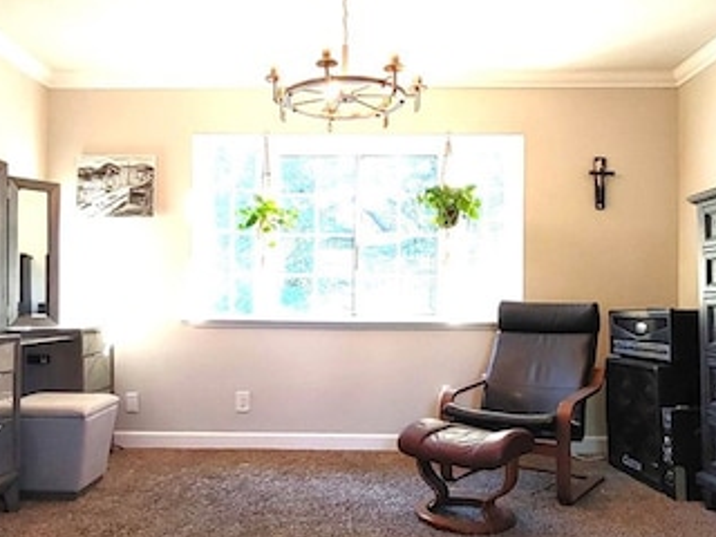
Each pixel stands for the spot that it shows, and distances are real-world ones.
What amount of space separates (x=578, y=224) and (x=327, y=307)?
1.72m

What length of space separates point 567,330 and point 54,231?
10.4 ft

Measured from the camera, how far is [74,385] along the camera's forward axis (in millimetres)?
3418

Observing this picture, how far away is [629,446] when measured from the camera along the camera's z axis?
3.40m

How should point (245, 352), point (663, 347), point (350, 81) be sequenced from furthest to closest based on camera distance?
point (245, 352) > point (663, 347) > point (350, 81)

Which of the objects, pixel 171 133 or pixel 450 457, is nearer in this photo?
pixel 450 457

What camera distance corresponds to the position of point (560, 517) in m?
2.70

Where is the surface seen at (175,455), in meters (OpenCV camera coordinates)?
(-1.14, 1.17, 3.74)

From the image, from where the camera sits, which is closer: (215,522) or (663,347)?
(215,522)

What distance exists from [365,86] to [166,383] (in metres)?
2.43

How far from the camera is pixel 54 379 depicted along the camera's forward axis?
134 inches

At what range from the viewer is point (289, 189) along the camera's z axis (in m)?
4.17

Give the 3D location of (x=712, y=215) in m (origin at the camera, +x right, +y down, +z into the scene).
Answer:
(1.61, -0.23, 2.86)

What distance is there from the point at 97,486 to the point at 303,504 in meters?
1.11

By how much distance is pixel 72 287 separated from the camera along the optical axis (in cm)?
398

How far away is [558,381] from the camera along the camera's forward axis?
11.3 ft

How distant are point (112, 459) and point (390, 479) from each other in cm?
168

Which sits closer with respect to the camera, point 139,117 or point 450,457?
point 450,457

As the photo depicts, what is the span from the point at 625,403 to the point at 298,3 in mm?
2758

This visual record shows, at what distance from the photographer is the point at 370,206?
4.16 meters

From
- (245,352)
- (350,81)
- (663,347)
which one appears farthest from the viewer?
(245,352)

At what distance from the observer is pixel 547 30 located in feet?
11.2

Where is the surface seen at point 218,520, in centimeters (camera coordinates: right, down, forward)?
(-61, 111, 262)
